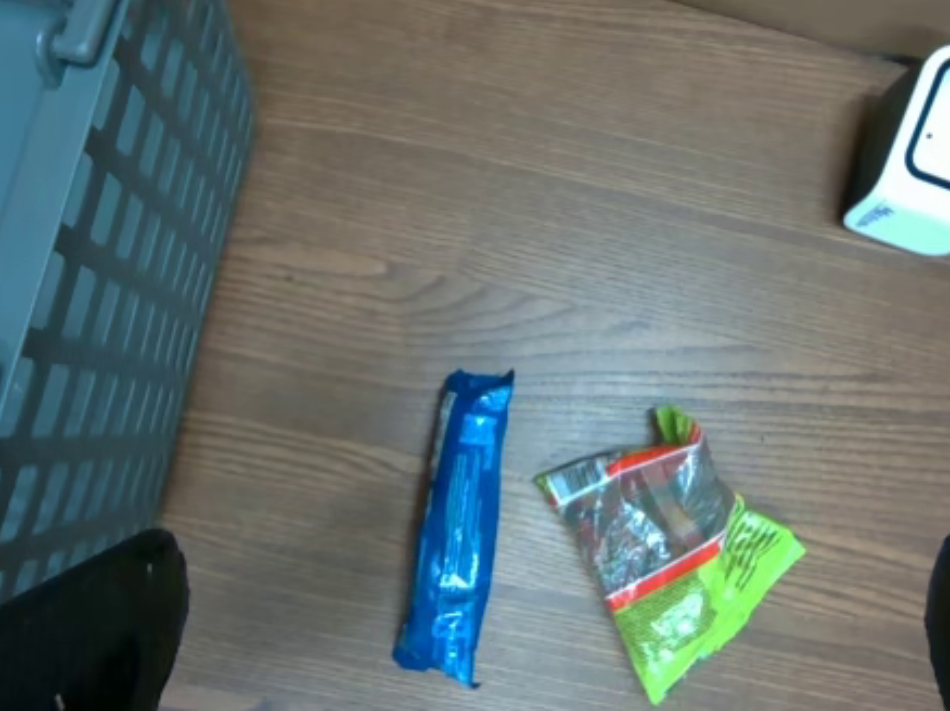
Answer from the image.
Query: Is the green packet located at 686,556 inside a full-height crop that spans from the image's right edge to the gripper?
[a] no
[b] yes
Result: b
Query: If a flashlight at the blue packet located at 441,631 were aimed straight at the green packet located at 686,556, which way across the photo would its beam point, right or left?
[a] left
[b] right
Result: b
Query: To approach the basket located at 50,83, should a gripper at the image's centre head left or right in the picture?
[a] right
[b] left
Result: b
